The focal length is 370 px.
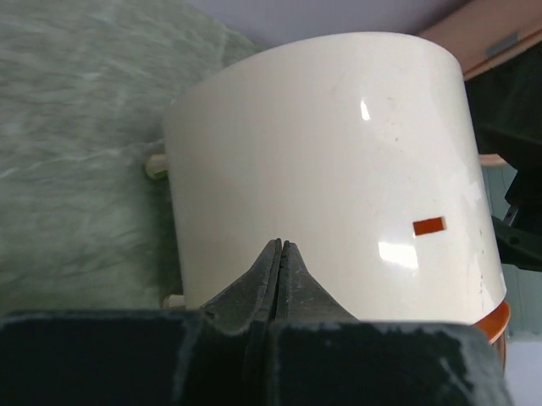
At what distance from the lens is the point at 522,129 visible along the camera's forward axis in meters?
0.58

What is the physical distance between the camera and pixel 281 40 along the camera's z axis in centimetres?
47.6

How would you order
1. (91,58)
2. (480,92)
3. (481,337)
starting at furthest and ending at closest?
(480,92) → (91,58) → (481,337)

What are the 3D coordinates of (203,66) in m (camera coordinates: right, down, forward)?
(-0.073, -0.150, 0.407)

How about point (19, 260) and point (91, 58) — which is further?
point (91, 58)

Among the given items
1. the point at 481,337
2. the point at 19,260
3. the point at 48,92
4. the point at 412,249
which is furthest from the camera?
the point at 48,92

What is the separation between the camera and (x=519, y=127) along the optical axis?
56.5cm

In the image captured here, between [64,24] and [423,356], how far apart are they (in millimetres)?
371

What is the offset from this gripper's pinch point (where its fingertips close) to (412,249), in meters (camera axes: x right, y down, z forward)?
(0.069, 0.006, 0.039)

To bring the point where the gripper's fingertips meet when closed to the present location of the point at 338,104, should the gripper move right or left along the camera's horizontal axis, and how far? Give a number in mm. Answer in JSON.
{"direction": "right", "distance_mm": 30}

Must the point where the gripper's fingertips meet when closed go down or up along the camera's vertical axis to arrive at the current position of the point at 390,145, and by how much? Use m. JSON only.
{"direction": "up", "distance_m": 0.048}

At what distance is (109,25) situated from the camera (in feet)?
1.11

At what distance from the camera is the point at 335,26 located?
456 millimetres

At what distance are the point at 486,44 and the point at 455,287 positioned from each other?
0.953ft

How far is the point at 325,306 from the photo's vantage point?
0.264 feet

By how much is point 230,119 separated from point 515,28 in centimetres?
30.6

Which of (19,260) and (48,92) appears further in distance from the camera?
(48,92)

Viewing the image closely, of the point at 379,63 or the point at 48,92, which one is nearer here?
the point at 379,63

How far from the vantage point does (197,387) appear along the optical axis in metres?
0.04

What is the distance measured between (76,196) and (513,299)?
79.0 centimetres

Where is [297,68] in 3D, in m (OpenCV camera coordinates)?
(0.015, -0.072, 0.193)

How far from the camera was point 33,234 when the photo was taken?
27.5 cm

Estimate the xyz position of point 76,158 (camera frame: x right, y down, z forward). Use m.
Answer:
(-0.154, -0.036, 0.303)

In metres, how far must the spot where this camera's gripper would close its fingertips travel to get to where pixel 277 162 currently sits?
0.06

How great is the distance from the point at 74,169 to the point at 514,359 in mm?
1017

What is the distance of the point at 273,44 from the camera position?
0.48 meters
